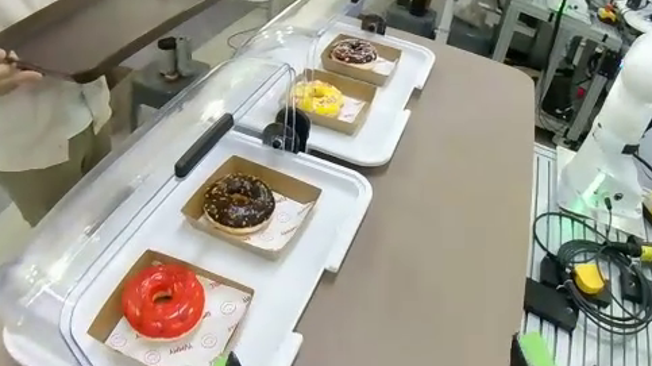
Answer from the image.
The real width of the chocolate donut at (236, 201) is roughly 9 cm.
